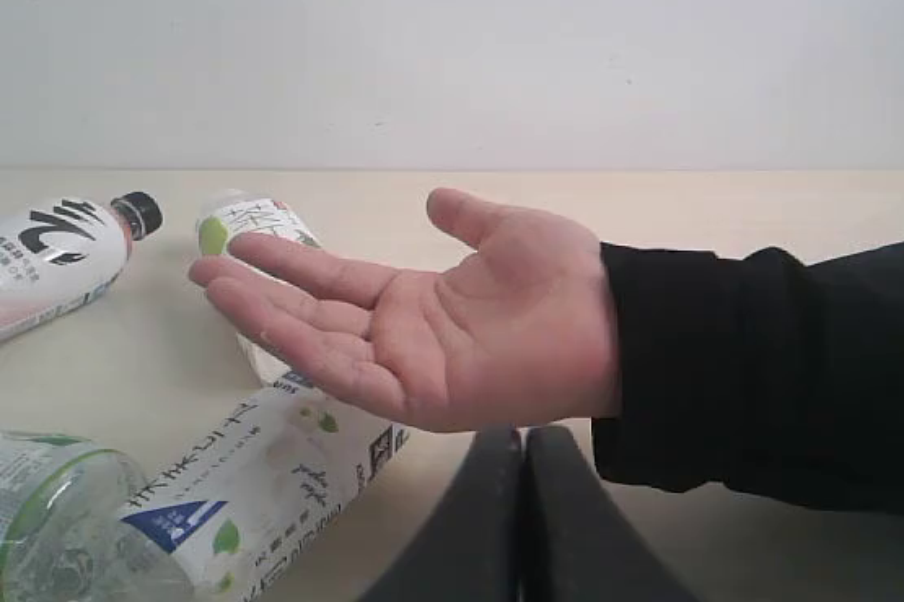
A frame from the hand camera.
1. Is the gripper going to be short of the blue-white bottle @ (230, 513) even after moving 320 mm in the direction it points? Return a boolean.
False
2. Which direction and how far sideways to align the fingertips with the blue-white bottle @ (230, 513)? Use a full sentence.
The off-center distance of the blue-white bottle @ (230, 513) from the gripper centerline is 4.1 in to the left.
